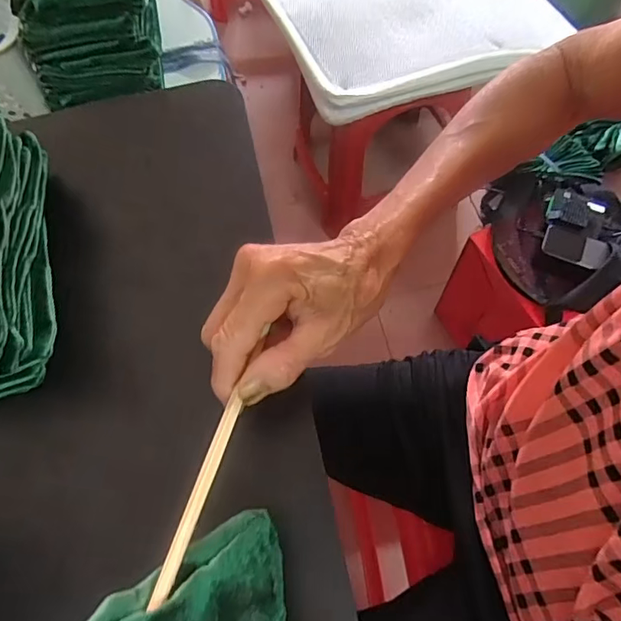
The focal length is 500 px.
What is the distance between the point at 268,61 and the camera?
149.3 centimetres

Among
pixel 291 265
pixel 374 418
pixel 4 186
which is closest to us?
pixel 291 265

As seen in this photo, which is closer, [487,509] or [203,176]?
[203,176]

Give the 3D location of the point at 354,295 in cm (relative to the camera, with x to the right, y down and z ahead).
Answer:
(2.4, -0.9, 27.3)

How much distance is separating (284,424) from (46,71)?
16.63 inches

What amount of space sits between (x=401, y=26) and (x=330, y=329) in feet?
2.532

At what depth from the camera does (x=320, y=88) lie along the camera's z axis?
791mm

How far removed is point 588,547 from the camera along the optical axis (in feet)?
1.028

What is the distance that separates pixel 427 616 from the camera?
48.2 centimetres

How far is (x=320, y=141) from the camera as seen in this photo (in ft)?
4.209

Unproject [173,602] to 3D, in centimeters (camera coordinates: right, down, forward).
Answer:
(-5.0, 10.5, 19.0)

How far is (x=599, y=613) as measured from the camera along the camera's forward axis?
30.2 centimetres

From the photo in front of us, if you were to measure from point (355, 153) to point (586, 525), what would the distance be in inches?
33.97

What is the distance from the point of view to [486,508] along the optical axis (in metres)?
0.412

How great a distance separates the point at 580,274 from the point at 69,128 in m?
0.685

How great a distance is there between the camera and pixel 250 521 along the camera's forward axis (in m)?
0.247

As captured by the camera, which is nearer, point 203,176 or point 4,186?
point 4,186

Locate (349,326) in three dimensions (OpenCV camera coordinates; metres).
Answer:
(0.021, 0.008, 0.273)

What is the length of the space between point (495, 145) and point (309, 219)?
101.4cm

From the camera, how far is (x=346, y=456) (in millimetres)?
543

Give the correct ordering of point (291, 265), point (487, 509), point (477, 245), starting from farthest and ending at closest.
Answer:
1. point (477, 245)
2. point (487, 509)
3. point (291, 265)

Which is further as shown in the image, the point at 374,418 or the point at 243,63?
the point at 243,63

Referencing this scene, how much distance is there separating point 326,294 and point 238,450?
0.118 metres
